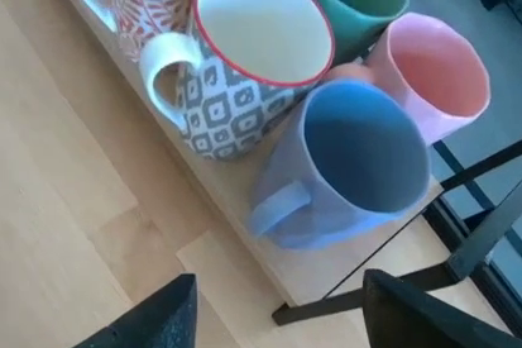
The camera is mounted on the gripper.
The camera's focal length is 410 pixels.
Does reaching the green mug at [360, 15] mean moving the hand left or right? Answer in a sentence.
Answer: It's right for the green mug at [360, 15].
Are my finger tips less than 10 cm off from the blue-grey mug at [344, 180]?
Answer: no
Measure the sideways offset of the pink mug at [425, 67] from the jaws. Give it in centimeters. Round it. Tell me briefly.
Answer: From here, 13 cm to the right.
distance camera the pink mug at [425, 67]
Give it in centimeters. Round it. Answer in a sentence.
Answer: It's 31 cm away.
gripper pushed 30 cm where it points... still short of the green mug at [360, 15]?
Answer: no
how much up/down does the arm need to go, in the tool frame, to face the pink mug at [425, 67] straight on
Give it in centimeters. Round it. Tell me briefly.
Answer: 6 cm up in the wrist view.
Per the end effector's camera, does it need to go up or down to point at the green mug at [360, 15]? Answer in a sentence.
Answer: Head up to aim at the green mug at [360, 15].
